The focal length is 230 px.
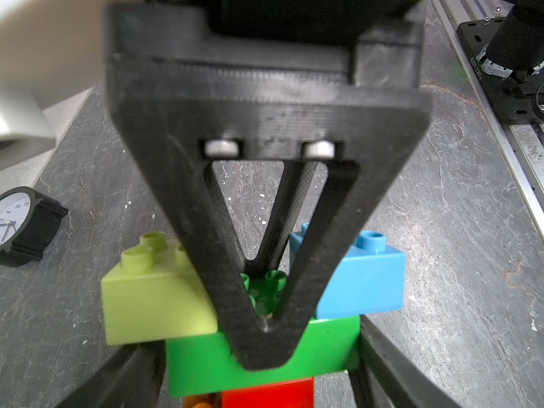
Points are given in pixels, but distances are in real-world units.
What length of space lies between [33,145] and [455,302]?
0.32m

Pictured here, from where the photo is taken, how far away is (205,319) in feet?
0.22

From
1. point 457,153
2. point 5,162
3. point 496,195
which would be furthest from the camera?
point 457,153

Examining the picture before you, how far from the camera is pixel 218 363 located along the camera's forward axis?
0.07m

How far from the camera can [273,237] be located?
0.352 feet

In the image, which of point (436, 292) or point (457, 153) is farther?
point (457, 153)

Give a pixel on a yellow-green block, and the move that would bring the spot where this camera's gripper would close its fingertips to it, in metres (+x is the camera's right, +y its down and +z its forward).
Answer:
(156,296), offset (-0.026, -0.022, -0.033)

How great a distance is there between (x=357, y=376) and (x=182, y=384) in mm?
60

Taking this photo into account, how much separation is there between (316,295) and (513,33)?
17.05 inches

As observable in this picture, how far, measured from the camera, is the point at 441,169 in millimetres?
296

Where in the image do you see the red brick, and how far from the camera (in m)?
(268, 393), 0.077 m

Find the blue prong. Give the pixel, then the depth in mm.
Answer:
(360, 279), 77 mm

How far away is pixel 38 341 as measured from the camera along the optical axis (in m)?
0.26

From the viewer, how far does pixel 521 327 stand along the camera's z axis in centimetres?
22.2

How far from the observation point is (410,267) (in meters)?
0.25

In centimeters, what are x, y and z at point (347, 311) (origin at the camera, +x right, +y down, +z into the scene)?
(2.5, 3.3, 7.9)

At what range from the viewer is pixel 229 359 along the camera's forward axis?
0.07 meters

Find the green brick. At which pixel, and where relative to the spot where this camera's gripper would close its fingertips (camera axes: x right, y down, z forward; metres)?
(328, 342), offset (0.026, -0.004, -0.017)

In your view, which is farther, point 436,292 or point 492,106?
point 492,106

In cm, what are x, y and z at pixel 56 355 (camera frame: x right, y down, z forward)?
(-24.6, 16.2, 24.9)
